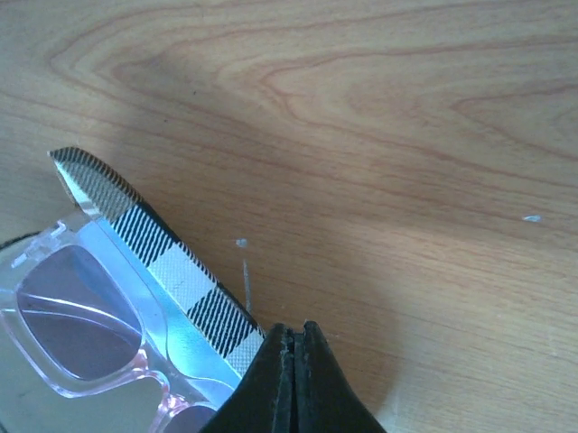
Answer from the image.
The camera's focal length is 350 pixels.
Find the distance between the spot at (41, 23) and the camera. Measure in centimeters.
15.2 centimeters

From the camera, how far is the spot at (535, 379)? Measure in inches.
4.8 inches

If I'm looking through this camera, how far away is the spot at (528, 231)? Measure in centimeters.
11.4 centimeters

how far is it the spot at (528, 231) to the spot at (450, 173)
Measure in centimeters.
3.1 centimeters

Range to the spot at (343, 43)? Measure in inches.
4.8 inches

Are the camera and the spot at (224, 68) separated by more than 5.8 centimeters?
yes

